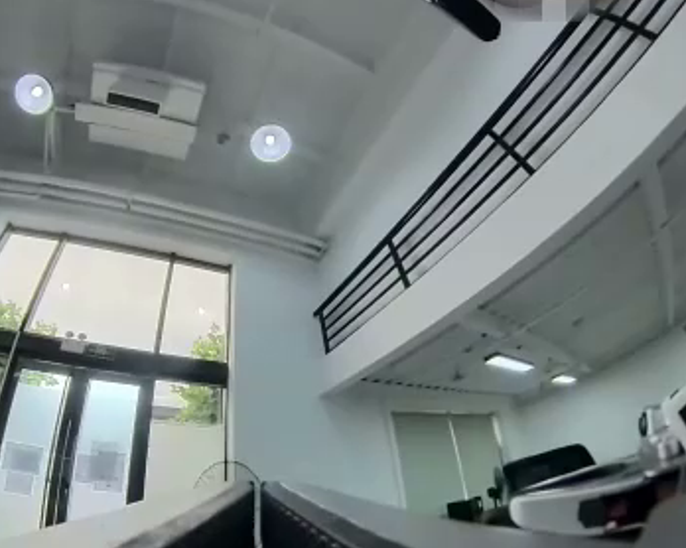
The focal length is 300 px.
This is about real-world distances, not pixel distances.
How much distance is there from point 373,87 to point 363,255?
101.62 inches

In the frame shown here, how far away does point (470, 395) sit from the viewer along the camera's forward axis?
5.566 metres

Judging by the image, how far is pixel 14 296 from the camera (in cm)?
219.0

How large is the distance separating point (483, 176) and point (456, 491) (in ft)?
14.744

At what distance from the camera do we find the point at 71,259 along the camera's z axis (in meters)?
2.993

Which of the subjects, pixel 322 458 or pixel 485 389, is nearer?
pixel 322 458

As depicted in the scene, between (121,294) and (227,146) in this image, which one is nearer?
(121,294)

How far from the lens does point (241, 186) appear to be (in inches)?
196.47

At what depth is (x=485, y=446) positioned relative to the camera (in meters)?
5.127

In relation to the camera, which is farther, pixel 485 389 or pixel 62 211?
pixel 485 389

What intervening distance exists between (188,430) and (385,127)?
4.455 metres

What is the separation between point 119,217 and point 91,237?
52.1 cm

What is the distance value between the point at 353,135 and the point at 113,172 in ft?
12.683

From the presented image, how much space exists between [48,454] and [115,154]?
4.454 m

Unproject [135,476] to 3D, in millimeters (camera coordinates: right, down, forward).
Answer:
(-1948, 1973, 1962)

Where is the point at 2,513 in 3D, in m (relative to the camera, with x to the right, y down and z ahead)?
(-2.924, 2.097, 0.919)

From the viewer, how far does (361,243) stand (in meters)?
4.160

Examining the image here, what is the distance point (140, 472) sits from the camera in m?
2.021

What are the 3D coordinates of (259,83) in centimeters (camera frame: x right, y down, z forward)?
(-103.3, -279.1, 393.1)

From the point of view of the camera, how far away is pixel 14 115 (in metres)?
2.564

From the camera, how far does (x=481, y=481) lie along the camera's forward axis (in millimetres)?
4529
